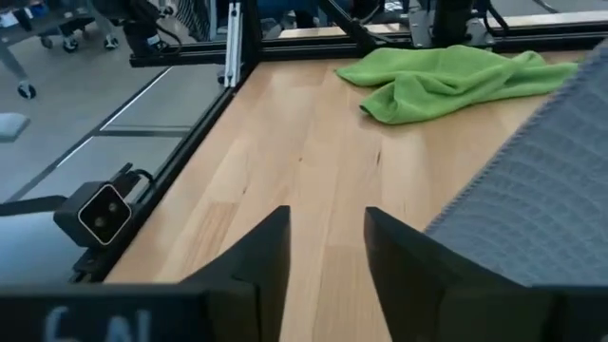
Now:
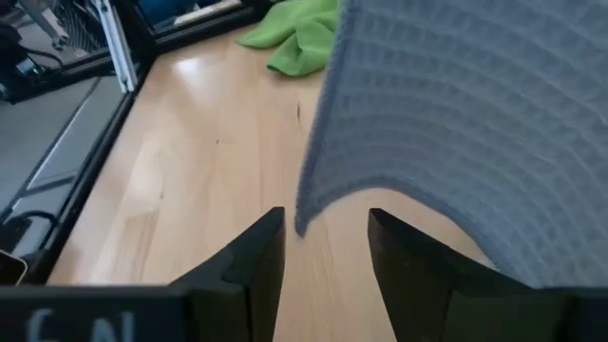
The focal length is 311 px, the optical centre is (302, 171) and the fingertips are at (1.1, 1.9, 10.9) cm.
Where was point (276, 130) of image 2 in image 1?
[355, 168]
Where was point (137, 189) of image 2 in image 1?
[223, 178]
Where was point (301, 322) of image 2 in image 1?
out of view
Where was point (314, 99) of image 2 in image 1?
[396, 151]
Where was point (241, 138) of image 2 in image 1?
[322, 164]
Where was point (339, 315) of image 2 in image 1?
out of view
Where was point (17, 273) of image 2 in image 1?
[123, 218]
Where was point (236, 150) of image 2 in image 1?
[314, 173]
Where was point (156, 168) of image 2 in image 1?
[242, 165]
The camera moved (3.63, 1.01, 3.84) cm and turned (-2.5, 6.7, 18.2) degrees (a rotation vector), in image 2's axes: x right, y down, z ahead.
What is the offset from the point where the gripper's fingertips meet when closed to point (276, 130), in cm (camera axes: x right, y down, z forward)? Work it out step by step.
In image 1: (355, 168)
Lens distortion: small
Without the rotation = (355, 168) rotated by (2.5, -6.7, -18.2) degrees = (313, 144)
Disparity in x = 313 - 276 = 37 px
Pixels from centre = 313 - 302 = 11 px
Depth = (focal length * move right - pixels from centre * move ahead) / disparity = (311 * 3.63 - 11 * 3.84) / 37 = (1128.93 - 42.24) / 37 = 1086.69 / 37 = 29.4 cm
Right of the camera = (x - centre x) * depth / focal length = (276 - 302) * 29.4 / 311 = -2.5 cm
Down from the camera = (y - centre y) * depth / focal length = (130 - 171) * 29.4 / 311 = -3.9 cm
Offset = (right, down, depth) - fingertips = (-2.5, -3.9, 29.4) - (1.1, 1.9, 10.9) = (-3.6, -5.8, 18.5) cm
Would closing now pinch that exact spot? no
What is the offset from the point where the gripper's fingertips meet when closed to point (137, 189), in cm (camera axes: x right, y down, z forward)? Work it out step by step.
In image 1: (223, 178)
Lens distortion: small
Without the rotation = (223, 178) rotated by (2.5, -6.7, -18.2) degrees = (188, 196)
Disparity in x = 188 - 137 = 51 px
Pixels from centre = 188 - 302 = -114 px
Depth = (focal length * move right - pixels from centre * move ahead) / disparity = (311 * 3.63 - (-114) * 3.84) / 51 = (1128.93 - (-437.76)) / 51 = 1566.69 / 51 = 30.7 cm
Right of the camera: about -16.4 cm
Down from the camera: about 1.8 cm
Offset = (right, down, depth) - fingertips = (-16.4, 1.8, 30.7) - (1.1, 1.9, 10.9) = (-17.5, -0.1, 19.8) cm
Would closing now pinch that exact spot? no
